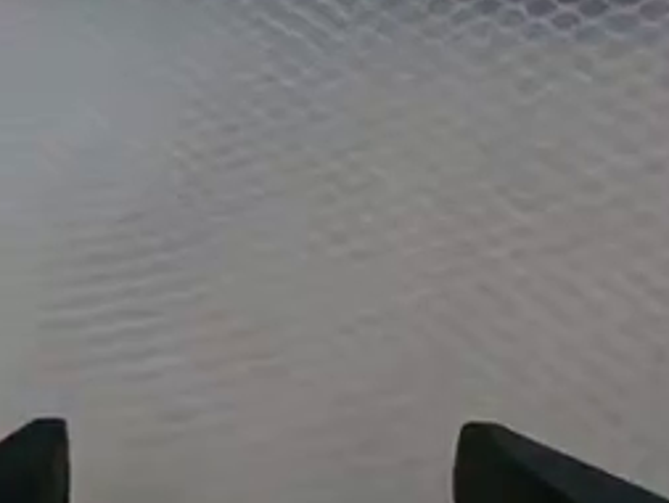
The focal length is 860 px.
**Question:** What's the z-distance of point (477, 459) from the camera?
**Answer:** About 10.6 centimeters from the camera.

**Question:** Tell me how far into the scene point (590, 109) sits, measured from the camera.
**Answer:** Roughly 16.0 centimeters from the viewpoint.

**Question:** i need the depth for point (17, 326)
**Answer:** 15.1 centimeters from the camera.

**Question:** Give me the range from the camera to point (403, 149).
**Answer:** It's about 16.1 centimeters away.

